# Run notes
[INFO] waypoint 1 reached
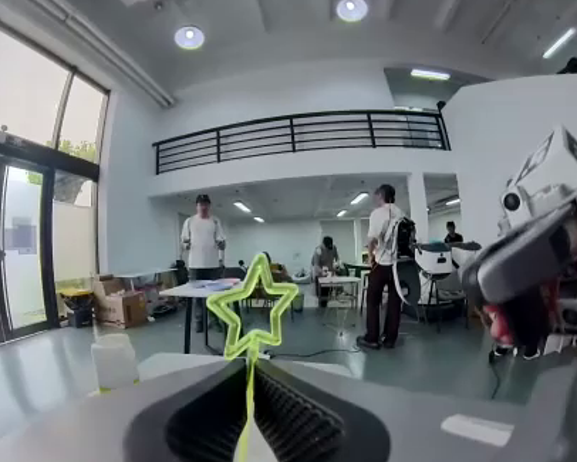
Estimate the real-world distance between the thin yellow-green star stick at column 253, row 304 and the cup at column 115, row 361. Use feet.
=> ~12.8 feet
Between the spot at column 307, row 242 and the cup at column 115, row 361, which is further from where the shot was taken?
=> the spot at column 307, row 242
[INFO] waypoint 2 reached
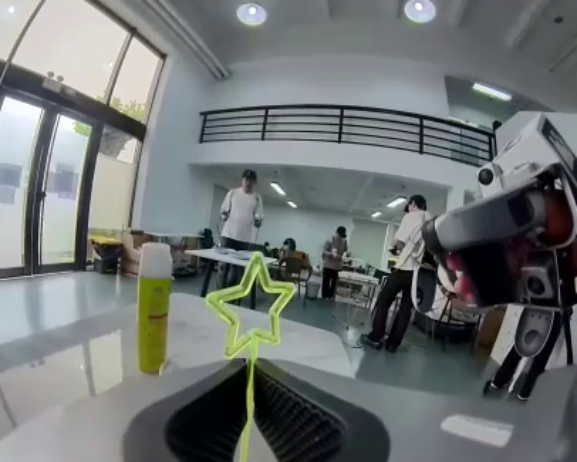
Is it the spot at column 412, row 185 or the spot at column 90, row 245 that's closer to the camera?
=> the spot at column 90, row 245
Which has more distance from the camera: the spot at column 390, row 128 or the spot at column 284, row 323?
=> the spot at column 390, row 128
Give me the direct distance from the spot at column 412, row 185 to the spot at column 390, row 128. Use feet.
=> ~4.2 feet
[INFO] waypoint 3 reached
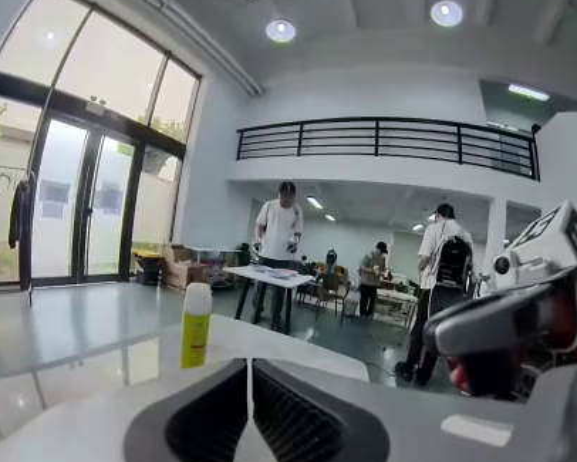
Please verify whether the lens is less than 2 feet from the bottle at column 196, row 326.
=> yes
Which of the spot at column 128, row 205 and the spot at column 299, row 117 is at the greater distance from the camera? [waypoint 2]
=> the spot at column 299, row 117
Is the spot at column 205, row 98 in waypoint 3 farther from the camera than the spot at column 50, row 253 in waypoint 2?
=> yes
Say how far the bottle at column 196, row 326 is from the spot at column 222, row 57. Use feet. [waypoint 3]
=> ~17.0 feet
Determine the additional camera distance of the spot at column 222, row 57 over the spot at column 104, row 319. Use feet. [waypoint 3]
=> ~6.9 feet
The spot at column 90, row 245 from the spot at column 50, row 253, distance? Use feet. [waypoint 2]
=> ~2.2 feet
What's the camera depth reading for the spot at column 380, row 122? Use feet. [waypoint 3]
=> ~12.5 feet
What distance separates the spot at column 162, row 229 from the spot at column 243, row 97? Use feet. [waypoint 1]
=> ~11.2 feet
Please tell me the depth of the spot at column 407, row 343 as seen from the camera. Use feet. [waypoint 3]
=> ~8.5 feet
